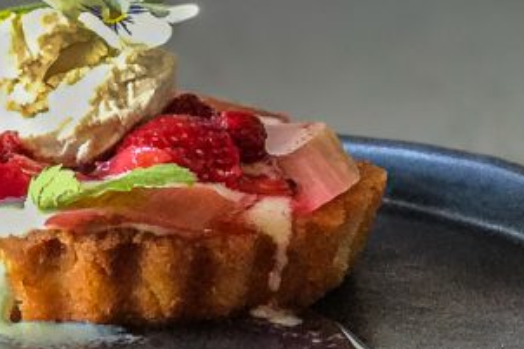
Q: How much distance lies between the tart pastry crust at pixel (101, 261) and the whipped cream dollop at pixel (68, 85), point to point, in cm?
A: Roughly 4 cm.
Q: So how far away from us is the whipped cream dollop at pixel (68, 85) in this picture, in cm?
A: Roughly 56 cm.
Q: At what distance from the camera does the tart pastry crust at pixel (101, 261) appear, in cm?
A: Roughly 55 cm.
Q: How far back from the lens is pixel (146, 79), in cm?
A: Roughly 56 cm.
